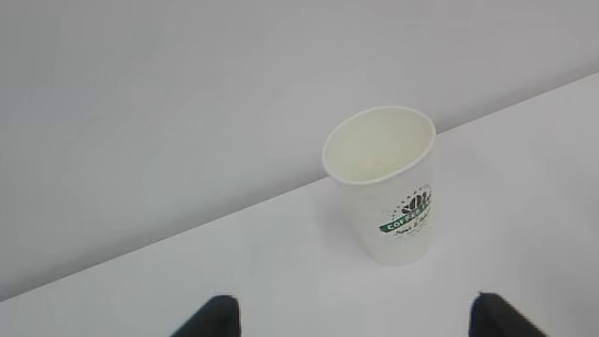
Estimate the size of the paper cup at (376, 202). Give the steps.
Actual span ≈ 12.8 cm
Edges: (375, 258), (380, 106)
Span in pixels = √((380 - 375)² + (258 - 106)²) = 152 px
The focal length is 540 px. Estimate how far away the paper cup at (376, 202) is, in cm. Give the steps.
Distance = focal length × actual span / span in pixels = 540 × 12.8 / 152 = 45.5 cm
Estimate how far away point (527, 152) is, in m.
0.530
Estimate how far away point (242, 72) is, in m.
0.478
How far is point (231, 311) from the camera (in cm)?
11.0
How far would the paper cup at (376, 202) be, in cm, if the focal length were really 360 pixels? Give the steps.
Distance = focal length × actual span / span in pixels = 360 × 12.8 / 152 = 30.3 cm
